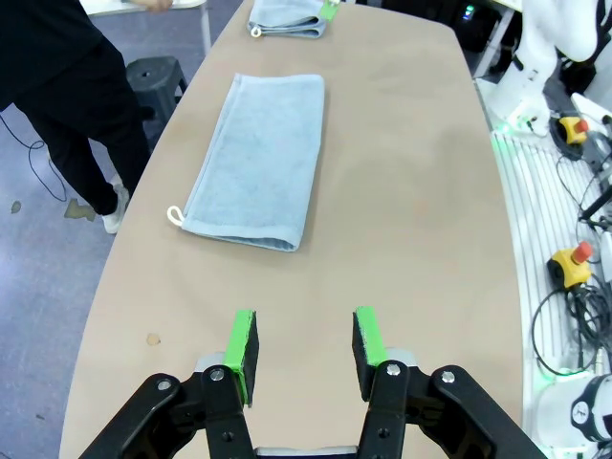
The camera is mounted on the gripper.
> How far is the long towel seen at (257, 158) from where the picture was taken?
522 millimeters
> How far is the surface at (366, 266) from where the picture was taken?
454 millimeters
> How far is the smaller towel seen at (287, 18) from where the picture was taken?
708 millimeters
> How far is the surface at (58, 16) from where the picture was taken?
490 millimeters
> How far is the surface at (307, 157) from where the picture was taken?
530 millimeters
